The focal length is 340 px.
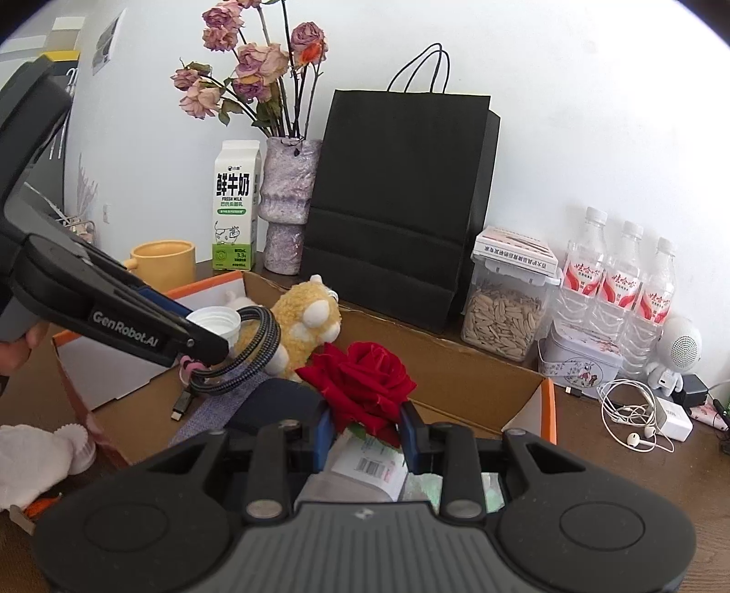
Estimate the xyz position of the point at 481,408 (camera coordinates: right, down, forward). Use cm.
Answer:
(10.1, 6.9, 27.9)

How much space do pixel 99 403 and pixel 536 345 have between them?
0.510m

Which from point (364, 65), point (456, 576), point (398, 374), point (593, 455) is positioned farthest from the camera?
point (364, 65)

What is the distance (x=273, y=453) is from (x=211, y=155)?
2.979 ft

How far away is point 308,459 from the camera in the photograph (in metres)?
0.090

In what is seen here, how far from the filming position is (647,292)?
352 millimetres

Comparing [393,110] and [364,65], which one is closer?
[393,110]

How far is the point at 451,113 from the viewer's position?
1.179 ft

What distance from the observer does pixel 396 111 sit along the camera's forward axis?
402mm

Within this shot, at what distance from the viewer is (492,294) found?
1.341 ft

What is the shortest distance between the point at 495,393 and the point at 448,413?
4.8cm

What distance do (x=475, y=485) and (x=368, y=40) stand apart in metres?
0.692

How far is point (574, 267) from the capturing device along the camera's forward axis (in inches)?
15.68

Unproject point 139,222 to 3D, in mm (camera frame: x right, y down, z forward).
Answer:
(-854, -406, 1029)

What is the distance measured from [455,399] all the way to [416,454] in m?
0.206

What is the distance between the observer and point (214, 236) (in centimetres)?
53.8

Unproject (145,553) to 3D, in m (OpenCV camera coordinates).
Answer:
(-0.036, 0.036, 0.037)

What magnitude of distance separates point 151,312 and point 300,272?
0.434m

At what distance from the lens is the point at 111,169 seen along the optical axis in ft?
3.542

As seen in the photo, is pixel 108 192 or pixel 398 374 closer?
pixel 398 374

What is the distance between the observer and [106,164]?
1101 millimetres

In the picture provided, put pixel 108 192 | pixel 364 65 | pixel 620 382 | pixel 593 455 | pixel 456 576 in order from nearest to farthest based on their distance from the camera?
pixel 456 576, pixel 593 455, pixel 620 382, pixel 364 65, pixel 108 192

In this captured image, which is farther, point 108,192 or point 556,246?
point 108,192
